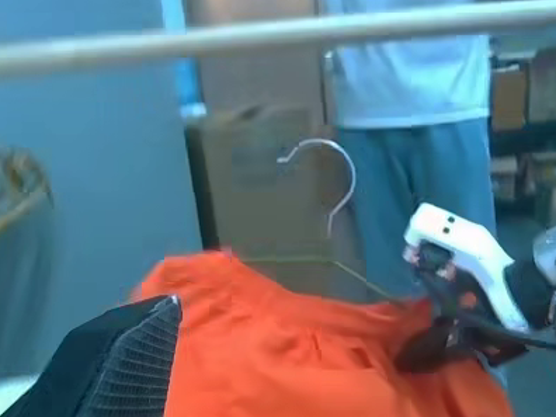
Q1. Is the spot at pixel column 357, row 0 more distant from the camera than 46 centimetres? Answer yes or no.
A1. yes

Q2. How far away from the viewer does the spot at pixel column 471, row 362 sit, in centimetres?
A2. 40.5 centimetres

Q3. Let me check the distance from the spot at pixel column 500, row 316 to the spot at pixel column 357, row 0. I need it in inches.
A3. 30.8 inches

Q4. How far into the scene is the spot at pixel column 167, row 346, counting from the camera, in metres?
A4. 0.098 metres

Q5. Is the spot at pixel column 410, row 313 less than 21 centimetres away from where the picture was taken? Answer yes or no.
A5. no

